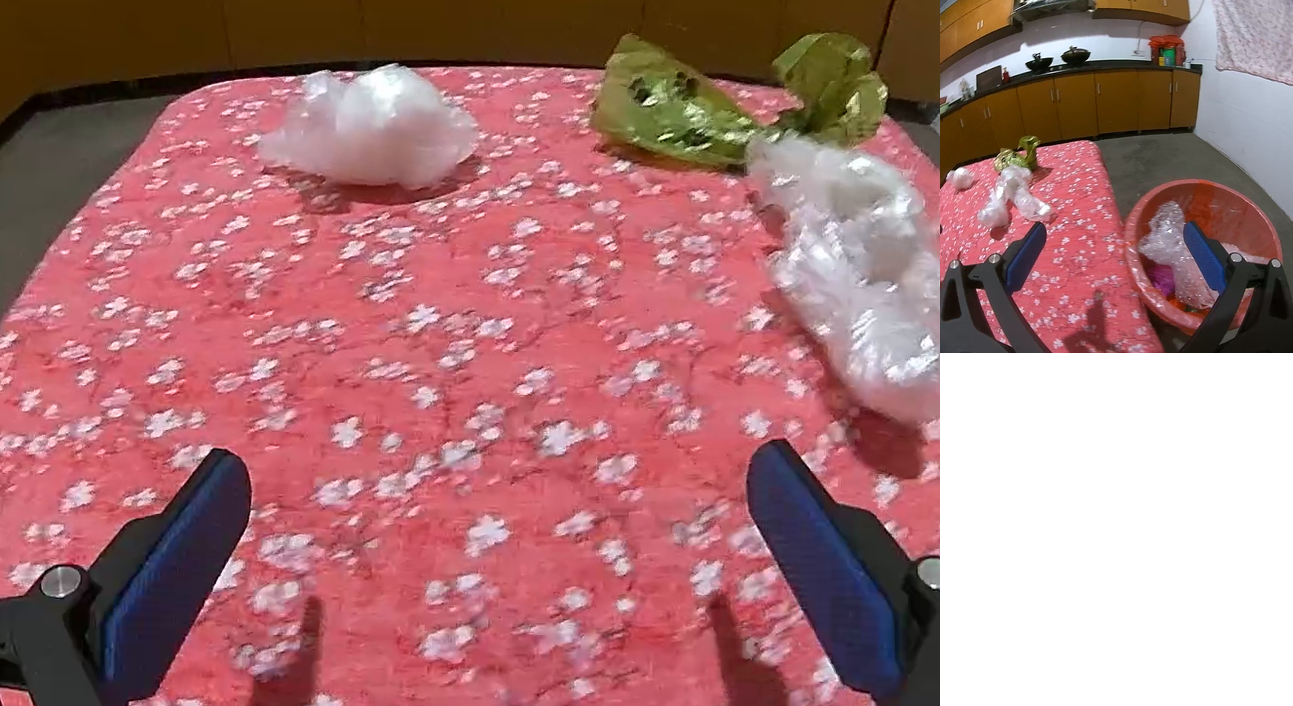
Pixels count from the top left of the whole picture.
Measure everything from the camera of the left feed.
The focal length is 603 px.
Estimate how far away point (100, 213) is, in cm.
27.5
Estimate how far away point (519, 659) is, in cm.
13.5
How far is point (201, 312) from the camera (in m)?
0.224
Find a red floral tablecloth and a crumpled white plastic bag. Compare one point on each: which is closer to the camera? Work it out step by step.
Red floral tablecloth: pixel (406, 387), depth ≈ 20.4 cm
Crumpled white plastic bag: pixel (372, 125), depth ≈ 25.5 cm
Depths: 20.4 < 25.5
Closer to the camera: red floral tablecloth
